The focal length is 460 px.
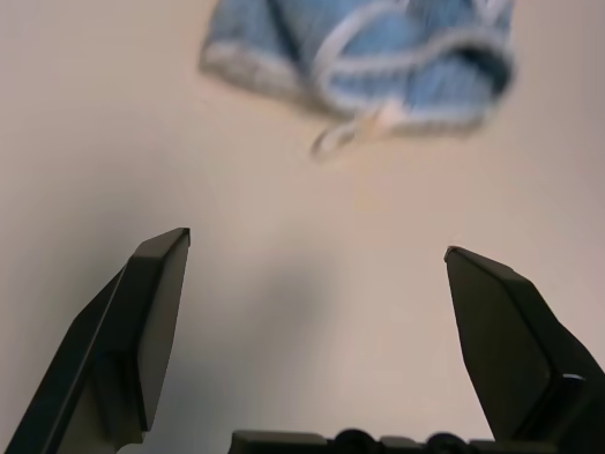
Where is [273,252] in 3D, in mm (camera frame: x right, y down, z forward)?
(-16, 13, 238)

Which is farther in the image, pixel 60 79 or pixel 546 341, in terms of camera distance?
pixel 60 79

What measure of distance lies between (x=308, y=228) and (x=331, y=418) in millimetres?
96

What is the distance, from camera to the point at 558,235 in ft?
0.893

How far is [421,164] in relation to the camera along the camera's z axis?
26.4 cm

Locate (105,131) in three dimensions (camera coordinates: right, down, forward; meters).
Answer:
(-0.103, -0.050, 0.235)

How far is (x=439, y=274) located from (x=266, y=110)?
130 mm

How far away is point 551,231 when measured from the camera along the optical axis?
272 mm

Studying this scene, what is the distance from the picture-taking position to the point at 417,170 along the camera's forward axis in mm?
262

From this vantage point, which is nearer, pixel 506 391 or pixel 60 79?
pixel 506 391

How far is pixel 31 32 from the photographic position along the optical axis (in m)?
0.239

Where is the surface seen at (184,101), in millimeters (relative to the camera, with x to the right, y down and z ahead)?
(-64, -68, 246)

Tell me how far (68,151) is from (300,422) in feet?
0.590

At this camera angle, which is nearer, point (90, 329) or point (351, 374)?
point (90, 329)

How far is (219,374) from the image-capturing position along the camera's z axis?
0.219 metres

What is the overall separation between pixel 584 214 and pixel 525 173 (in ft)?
0.141

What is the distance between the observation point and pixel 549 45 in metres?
0.298

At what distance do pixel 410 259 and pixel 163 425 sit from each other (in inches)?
5.90

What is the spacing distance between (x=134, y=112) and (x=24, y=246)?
88 mm

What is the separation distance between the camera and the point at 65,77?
238mm

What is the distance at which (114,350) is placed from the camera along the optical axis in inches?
2.95
